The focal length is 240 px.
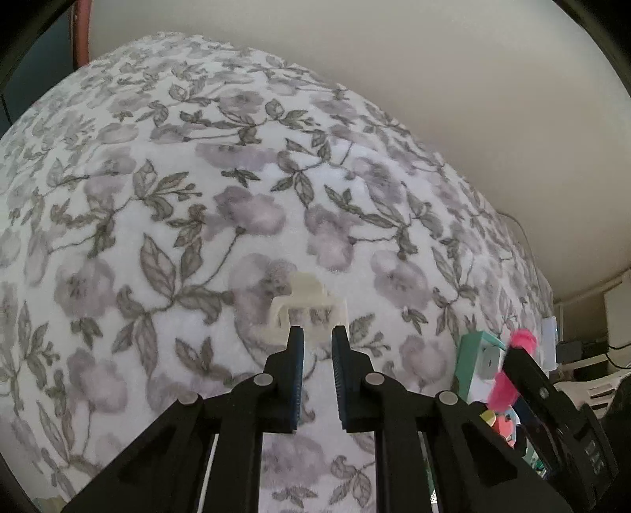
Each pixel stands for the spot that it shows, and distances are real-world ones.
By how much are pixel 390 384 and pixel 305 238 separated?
0.153m

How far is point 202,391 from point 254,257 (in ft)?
0.356

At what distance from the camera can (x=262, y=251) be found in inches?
7.47

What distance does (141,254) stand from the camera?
154 millimetres

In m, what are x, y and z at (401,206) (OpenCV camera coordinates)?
(0.100, -0.073, 0.260)

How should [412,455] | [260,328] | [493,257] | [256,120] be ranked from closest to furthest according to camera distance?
[412,455]
[260,328]
[256,120]
[493,257]

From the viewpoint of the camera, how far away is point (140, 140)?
0.183 meters

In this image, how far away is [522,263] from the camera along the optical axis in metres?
0.349

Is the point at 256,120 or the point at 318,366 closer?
the point at 318,366

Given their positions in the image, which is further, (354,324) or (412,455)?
(354,324)

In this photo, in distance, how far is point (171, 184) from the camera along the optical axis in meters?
0.180

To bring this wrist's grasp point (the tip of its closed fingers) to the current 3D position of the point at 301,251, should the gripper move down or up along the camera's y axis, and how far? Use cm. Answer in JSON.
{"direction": "up", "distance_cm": 5.1}

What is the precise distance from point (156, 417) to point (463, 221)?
16.29 inches

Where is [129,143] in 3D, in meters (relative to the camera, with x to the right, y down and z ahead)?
(-0.197, -0.137, 0.175)

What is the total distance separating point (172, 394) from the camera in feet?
0.432

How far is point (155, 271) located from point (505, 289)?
44.3cm

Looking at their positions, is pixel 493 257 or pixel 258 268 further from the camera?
pixel 493 257

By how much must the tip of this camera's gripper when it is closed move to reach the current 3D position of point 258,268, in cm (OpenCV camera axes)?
(-4.3, -3.7, 5.4)

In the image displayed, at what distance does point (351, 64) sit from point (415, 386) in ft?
1.609

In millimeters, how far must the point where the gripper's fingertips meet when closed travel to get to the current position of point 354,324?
73

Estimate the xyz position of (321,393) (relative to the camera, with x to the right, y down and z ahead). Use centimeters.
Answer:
(0.5, 9.2, 16.7)

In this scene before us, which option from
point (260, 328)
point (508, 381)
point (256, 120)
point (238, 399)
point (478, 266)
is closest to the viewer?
point (238, 399)

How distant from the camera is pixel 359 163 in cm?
26.0

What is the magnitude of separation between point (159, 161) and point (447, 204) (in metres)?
0.358

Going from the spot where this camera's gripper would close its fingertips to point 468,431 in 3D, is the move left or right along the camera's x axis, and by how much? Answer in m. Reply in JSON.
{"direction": "right", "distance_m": 0.044}

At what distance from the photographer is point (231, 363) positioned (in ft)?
0.505

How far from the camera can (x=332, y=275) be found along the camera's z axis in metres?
0.203
